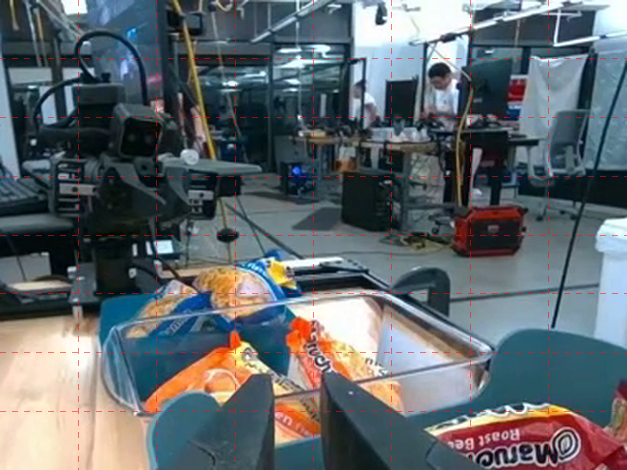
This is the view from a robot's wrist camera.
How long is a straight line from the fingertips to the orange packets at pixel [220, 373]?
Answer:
The gap between the jaw tips and the orange packets at pixel [220, 373] is about 28.9 cm.
